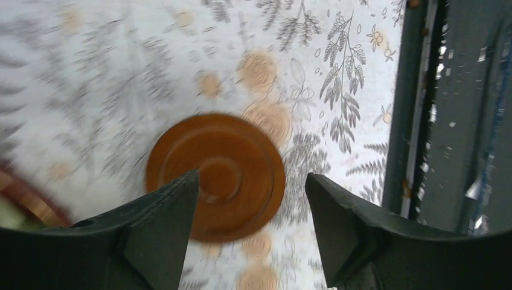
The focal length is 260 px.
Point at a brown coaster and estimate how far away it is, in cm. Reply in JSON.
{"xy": [214, 144], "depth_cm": 19.8}
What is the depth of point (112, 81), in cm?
18.7
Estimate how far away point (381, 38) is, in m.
0.20
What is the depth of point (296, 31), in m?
0.19
